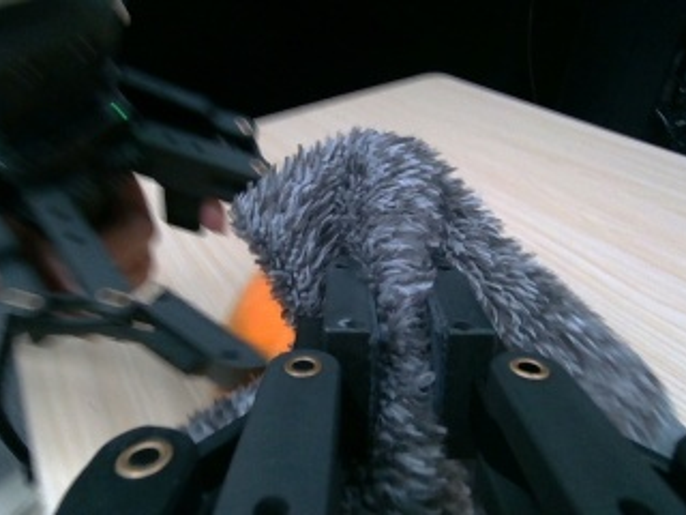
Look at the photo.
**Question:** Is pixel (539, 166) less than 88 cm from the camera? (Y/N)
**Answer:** Y

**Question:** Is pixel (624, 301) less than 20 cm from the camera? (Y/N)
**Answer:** N

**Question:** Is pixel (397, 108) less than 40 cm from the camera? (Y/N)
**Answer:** N

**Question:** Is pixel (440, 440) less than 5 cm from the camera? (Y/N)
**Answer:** N

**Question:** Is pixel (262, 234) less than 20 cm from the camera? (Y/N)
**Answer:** Y

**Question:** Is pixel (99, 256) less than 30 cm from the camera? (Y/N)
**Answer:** Y

